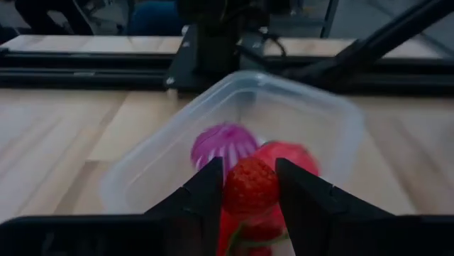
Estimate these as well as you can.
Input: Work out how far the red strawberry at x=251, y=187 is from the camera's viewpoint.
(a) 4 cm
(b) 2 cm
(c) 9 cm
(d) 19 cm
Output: c
